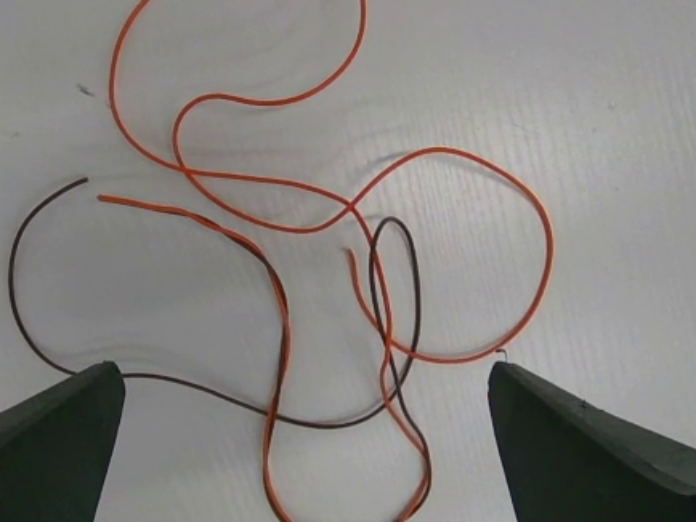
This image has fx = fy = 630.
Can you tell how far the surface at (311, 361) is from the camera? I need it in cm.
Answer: ~26.8 centimeters
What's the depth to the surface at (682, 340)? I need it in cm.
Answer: ~28.3 centimeters
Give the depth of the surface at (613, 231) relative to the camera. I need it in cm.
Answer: ~27.4 centimeters
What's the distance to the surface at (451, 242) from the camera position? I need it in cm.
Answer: ~26.8 centimeters
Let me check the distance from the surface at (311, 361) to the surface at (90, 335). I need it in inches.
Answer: ~3.8 inches
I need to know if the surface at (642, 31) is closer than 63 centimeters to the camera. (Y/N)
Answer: Y
